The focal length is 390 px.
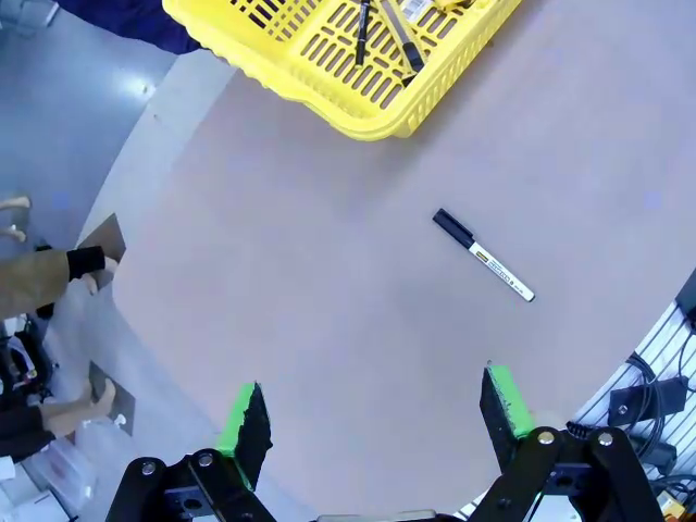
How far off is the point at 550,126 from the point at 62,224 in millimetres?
2338

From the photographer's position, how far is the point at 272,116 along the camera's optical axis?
45.3 cm

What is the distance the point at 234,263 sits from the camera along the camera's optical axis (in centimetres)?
48.4

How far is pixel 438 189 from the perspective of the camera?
1.341 feet

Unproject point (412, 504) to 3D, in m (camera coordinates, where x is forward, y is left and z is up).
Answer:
(0.445, -0.087, -0.313)

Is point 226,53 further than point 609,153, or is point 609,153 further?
point 609,153

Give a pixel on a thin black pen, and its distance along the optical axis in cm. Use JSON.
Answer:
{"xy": [361, 26], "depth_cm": 39.6}

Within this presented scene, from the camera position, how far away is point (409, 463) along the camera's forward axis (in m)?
0.442

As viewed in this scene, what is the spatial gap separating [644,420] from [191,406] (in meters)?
1.688

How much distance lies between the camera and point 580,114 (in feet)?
1.170

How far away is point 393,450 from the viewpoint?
0.446 m

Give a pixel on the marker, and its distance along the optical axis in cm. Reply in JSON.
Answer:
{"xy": [484, 256], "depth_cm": 39.6}

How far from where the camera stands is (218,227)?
1.595 ft

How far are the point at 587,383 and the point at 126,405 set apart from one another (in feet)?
6.818

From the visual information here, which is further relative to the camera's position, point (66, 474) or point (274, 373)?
point (66, 474)

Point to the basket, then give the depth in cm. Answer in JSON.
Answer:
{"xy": [327, 60], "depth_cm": 42.2}

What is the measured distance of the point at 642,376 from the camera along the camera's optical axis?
48.0 centimetres

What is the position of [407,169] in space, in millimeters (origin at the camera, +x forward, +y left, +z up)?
(416, -66, 104)

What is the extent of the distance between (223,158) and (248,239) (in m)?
0.112

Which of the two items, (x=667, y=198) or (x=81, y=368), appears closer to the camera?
(x=667, y=198)
